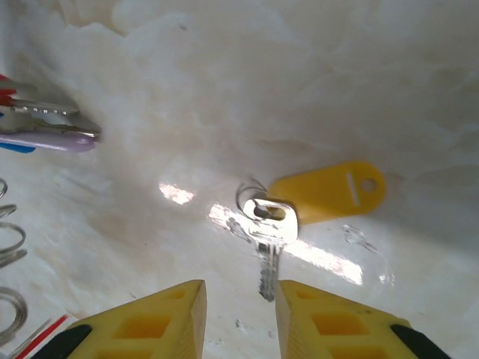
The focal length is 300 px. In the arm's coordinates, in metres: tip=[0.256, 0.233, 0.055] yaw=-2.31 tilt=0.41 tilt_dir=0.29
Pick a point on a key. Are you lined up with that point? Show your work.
Key: pixel (273, 224)
Going straight down, the gripper lands at: (275, 237)
Offset right in the picture ≈ -0.001 m
Offset up in the picture ≈ 0.007 m
Picture right, in the arm's axes = (cos(yaw), sin(yaw)) = (cos(-2.31), sin(-2.31)) = (-0.674, -0.739)
Picture up, in the arm's axes = (-sin(yaw), cos(yaw)) = (0.739, -0.674)
Move = offset right · picture right + offset up · picture up = -0.001 · (-0.674, -0.739) + 0.007 · (0.739, -0.674) = (0.006, -0.004) m
Target = tip + move = (0.256, 0.233) + (0.006, -0.004) = (0.262, 0.229) m
Length of the move = √(0.006² + (-0.004)²) = 0.007 m
Lined up (within 0.02 m)? 0.007 < 0.02, so yes
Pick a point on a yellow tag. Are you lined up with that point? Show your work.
Yellow tag: pixel (348, 188)
Going straight down, the gripper lands at: (275, 237)
Offset right in the picture ≈ 0.029 m
Offset up in the picture ≈ 0.026 m
Picture right, in the arm's axes = (cos(yaw), sin(yaw)) = (cos(-2.31), sin(-2.31)) = (-0.674, -0.739)
Picture up, in the arm's axes = (-sin(yaw), cos(yaw)) = (0.739, -0.674)
Move = offset right · picture right + offset up · picture up = 0.029 · (-0.674, -0.739) + 0.026 · (0.739, -0.674) = (0.000, -0.039) m
Target = tip + move = (0.256, 0.233) + (0.000, -0.039) = (0.256, 0.194) m
Length of the move = √(0.000² + (-0.039)²) = 0.039 m
Lined up (within 0.02 m)? 0.039 ≥ 0.02, so no
